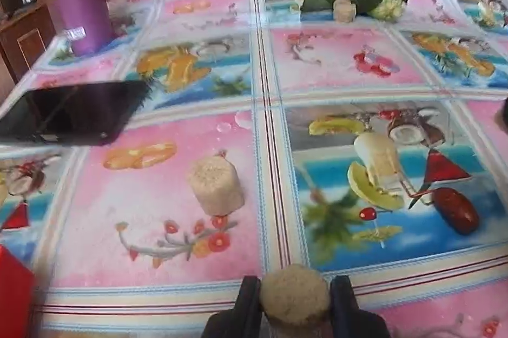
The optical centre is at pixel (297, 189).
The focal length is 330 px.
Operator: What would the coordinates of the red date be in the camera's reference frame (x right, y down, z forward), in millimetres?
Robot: (85, 5, 159)
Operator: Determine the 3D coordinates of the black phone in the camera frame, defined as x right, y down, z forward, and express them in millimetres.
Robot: (-189, -74, 227)
